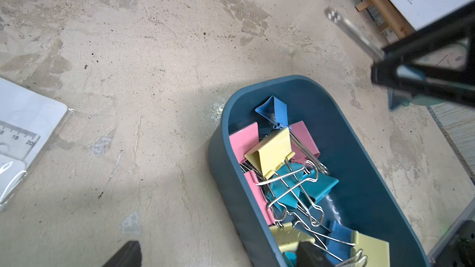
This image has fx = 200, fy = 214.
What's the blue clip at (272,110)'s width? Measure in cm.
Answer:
That'd be about 4 cm.
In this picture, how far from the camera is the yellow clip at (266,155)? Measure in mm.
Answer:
About 204 mm.
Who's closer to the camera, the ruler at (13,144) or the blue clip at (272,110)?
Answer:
Looks like the ruler.
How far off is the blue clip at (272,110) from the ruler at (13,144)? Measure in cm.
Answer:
Close to 22 cm.
